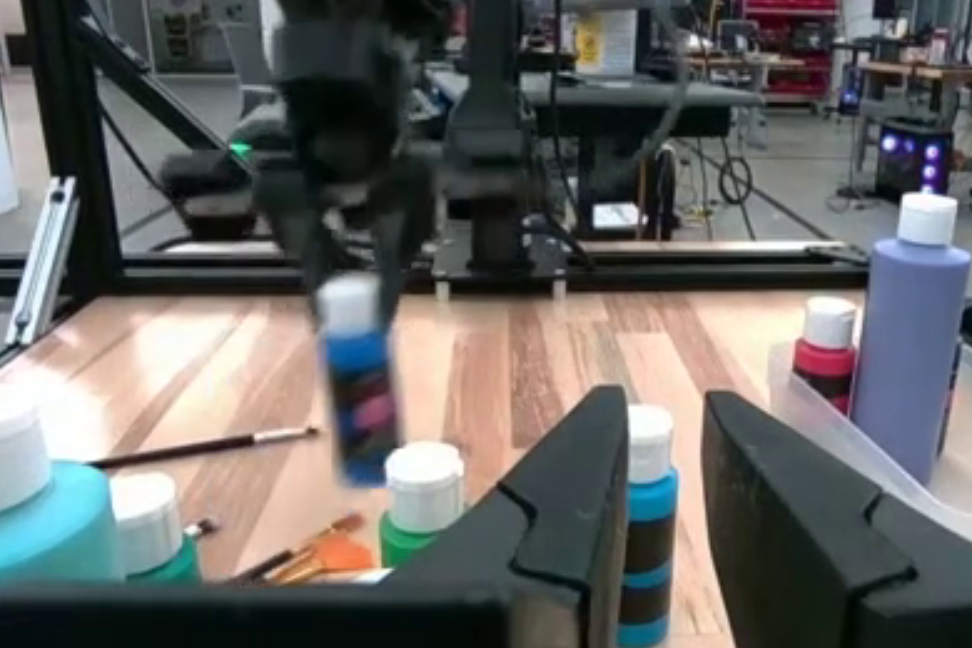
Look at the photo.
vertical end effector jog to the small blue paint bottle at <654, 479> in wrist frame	Down by 5 inches
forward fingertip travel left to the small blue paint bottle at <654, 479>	7 inches
